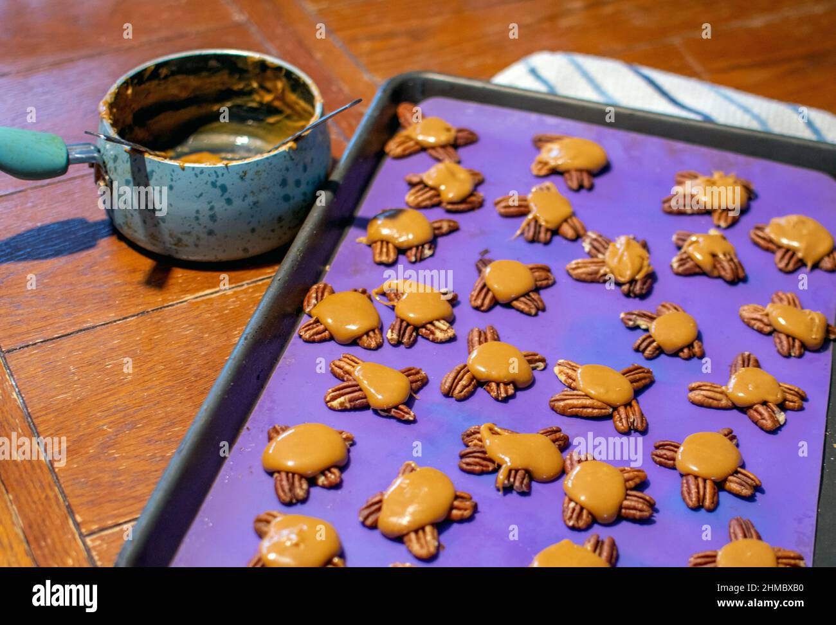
Which is the bigger of the two objects in reality, the melted caramel at pixel column 305, row 451 or the pot rim at pixel column 200, row 53?
The pot rim.
Can I get the width of the pecan turtle candy at pixel column 417, row 508?
5.2 centimeters.
Give me the range from the camera to the pecan turtle candy at pixel column 417, row 508.
59.5 centimeters.
Along the viewing direction, how far away is the pot rim at pixel column 200, row 53?
74.0 centimeters.
From the camera, how far is the melted caramel at pixel column 305, row 451?
61.0 centimeters.
